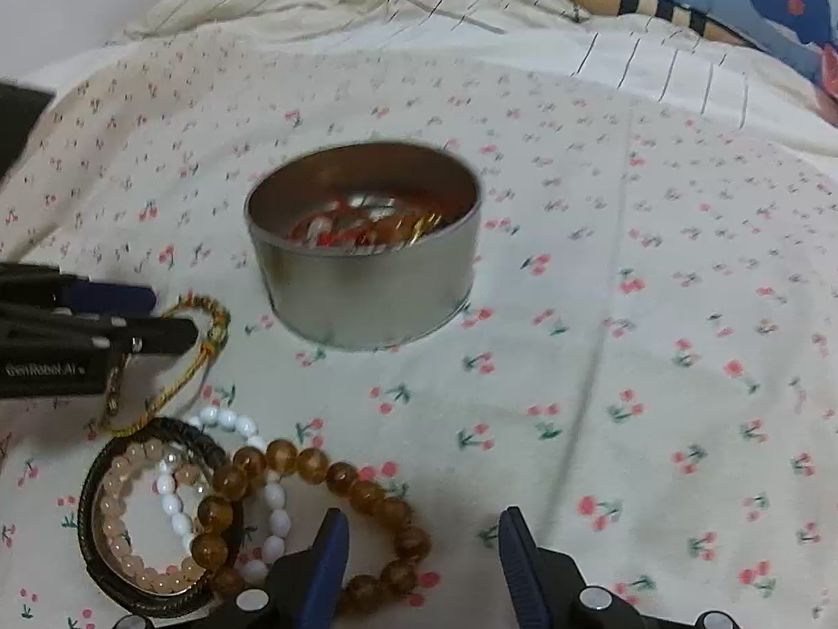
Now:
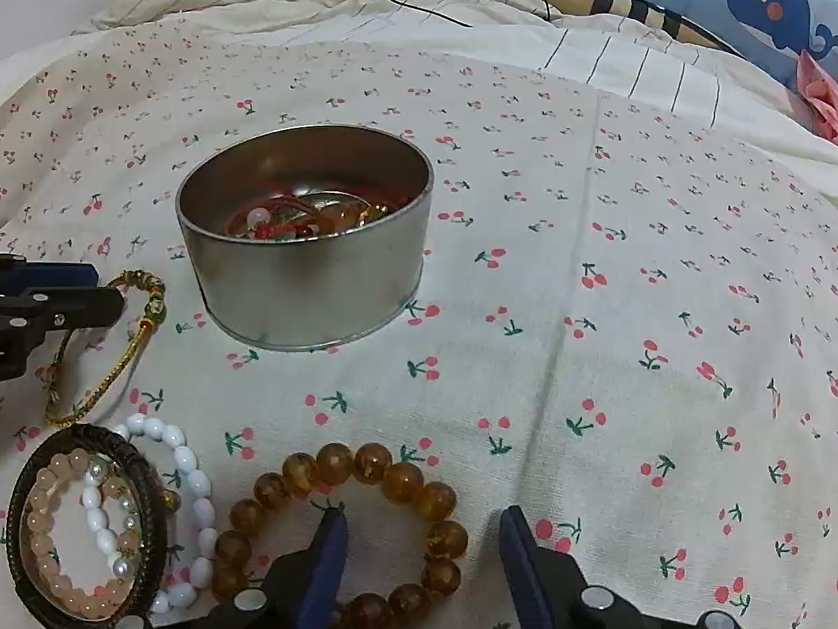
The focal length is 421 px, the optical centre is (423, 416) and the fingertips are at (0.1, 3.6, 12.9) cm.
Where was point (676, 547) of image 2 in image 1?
[706, 530]
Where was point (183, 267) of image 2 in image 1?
[248, 275]
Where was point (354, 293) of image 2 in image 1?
[411, 298]
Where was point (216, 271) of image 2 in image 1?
[283, 275]
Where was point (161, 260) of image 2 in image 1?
[226, 270]
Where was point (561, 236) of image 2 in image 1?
[600, 243]
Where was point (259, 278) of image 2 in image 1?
[323, 285]
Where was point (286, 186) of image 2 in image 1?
[343, 196]
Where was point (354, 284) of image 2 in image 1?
[411, 291]
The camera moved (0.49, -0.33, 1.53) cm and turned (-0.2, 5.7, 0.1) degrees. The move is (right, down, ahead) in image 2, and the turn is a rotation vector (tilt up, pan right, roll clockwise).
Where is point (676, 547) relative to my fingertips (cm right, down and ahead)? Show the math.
Same point in image 1: (706, 530)
Lens distortion: too large to triangulate
Estimated depth ~ 11.7 cm
Right of the camera ~ 8.4 cm
Down from the camera ~ 4.3 cm
From the fingertips = (right, down, depth) - fingertips = (8.4, 4.3, 11.7) - (0.1, 3.6, 12.9) = (8.3, 0.7, -1.2) cm
Between the fingers? no
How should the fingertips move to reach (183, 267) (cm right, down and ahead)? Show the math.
Same point in image 1: (248, 275)
Lens distortion: too large to triangulate
Estimated depth ~ 16.5 cm
Right of the camera ~ -11.3 cm
Down from the camera ~ -7.0 cm
From the fingertips = (right, down, depth) - fingertips = (-11.3, -7.0, 16.5) - (0.1, 3.6, 12.9) = (-11.4, -10.6, 3.6) cm
Between the fingers? no
